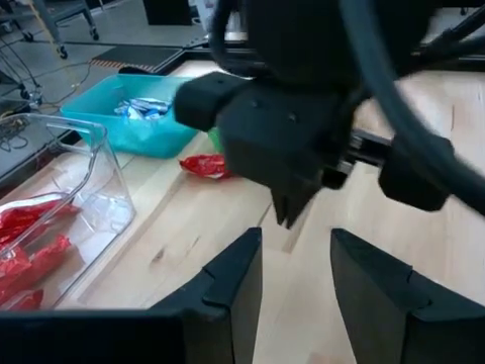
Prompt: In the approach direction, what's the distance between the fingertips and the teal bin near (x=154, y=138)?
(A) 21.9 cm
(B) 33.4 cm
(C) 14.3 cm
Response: (B) 33.4 cm

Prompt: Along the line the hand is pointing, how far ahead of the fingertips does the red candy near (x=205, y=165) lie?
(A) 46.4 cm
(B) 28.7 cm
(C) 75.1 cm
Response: (B) 28.7 cm

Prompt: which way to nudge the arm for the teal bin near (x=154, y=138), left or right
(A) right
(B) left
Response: (B) left

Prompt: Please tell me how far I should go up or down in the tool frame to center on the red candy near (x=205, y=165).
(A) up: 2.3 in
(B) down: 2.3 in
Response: (B) down: 2.3 in

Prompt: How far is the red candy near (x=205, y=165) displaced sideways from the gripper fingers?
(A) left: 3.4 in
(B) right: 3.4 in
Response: (A) left: 3.4 in

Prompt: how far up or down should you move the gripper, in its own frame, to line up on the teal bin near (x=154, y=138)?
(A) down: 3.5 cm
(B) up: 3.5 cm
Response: (A) down: 3.5 cm

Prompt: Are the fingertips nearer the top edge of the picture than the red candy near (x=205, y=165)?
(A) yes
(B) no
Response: (B) no

